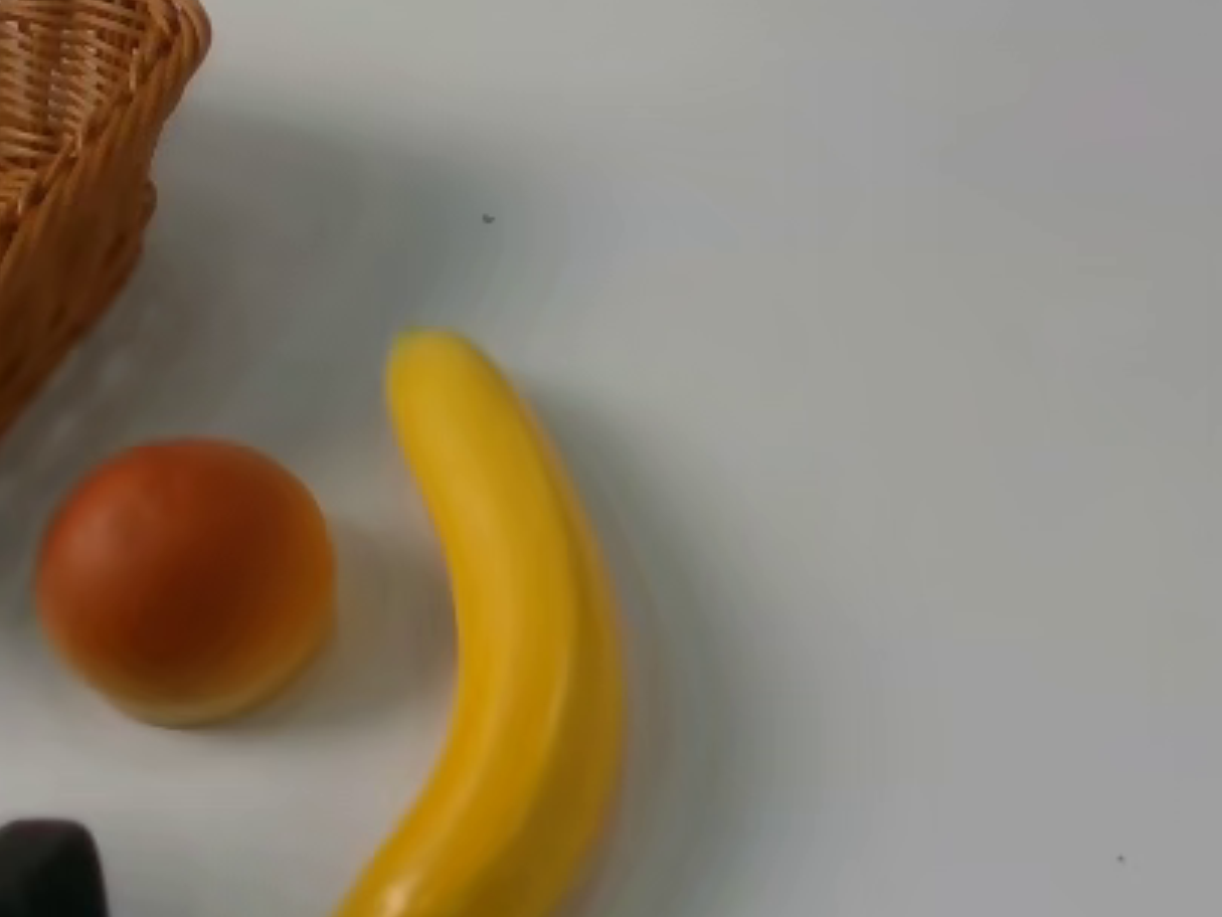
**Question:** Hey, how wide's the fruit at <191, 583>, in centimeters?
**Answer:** approximately 6.6 centimeters

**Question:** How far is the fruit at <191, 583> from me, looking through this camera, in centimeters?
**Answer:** approximately 40.3 centimeters

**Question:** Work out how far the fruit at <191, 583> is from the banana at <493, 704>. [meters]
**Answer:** approximately 0.075 meters

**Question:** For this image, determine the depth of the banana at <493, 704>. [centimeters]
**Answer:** approximately 38.5 centimeters

